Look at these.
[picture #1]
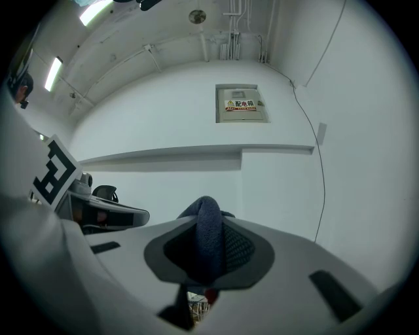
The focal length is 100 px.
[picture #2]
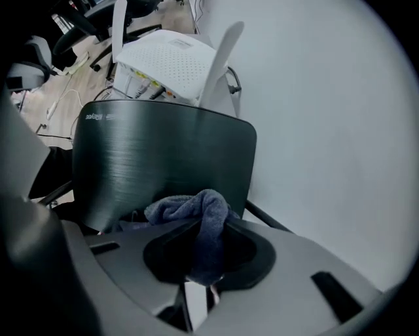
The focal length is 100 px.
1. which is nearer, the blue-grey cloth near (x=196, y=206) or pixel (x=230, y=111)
the blue-grey cloth near (x=196, y=206)
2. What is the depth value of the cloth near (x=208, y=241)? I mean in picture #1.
~7.4cm
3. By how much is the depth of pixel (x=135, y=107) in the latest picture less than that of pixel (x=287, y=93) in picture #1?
70.2cm
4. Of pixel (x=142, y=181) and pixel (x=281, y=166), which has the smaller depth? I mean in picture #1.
pixel (x=281, y=166)
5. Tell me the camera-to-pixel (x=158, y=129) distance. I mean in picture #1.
~80.8cm
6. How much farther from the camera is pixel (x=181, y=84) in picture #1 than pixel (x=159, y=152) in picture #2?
88.2cm
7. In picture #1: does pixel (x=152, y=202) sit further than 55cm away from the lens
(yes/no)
yes
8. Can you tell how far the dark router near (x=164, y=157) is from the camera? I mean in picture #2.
~9.8cm
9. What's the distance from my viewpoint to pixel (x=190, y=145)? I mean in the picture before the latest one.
~72.3cm
